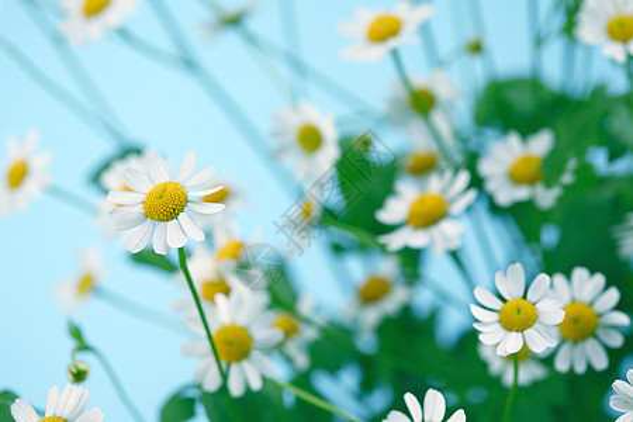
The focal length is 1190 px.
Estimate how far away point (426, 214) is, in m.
0.268
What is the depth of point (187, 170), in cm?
21.1
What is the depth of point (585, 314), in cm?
23.2
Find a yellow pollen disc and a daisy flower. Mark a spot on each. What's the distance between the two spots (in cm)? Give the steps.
Yellow pollen disc: at (165, 201), depth ≈ 20.9 cm
Daisy flower: at (162, 206), depth ≈ 20.9 cm
Gap in the image plane ≈ 0.1 cm
Depth gap = 20.9 - 20.9 = 0.0 cm
Total distance = √(gap in the image plane² + depth gap²) = √(0.1² + 0.0²) = 0.1 cm
